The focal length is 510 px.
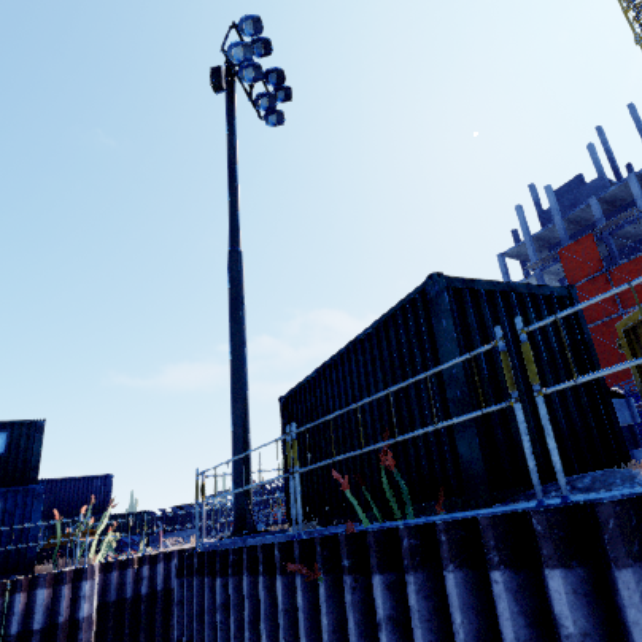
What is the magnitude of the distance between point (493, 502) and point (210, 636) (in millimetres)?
5040

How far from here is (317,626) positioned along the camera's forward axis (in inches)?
229

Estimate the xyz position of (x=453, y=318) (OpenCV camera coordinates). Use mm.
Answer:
(1597, -41, 5842)

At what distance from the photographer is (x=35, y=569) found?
63.4 ft

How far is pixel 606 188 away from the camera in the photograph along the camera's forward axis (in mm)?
46924

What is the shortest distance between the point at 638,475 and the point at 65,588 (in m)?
16.0

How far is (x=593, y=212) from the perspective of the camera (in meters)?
44.0

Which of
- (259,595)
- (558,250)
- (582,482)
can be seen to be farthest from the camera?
(558,250)

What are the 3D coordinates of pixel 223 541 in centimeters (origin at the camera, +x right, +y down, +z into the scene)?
(-149, 357, 909)

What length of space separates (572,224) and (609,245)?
6802 millimetres

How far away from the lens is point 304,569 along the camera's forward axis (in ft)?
18.3

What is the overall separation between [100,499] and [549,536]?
38842mm

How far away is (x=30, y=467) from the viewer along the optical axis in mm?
20904

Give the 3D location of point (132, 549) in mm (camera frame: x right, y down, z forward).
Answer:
(-7543, 9364, 23708)

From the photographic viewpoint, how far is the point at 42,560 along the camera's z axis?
2310 centimetres

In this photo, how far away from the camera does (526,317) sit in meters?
6.32

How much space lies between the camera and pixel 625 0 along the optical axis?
3209 centimetres

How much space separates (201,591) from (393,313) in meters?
5.46

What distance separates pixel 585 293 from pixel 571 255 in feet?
12.9

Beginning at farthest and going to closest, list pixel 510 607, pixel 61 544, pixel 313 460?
pixel 61 544 > pixel 313 460 > pixel 510 607

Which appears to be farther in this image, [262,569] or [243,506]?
[243,506]

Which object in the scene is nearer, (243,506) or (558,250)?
(243,506)
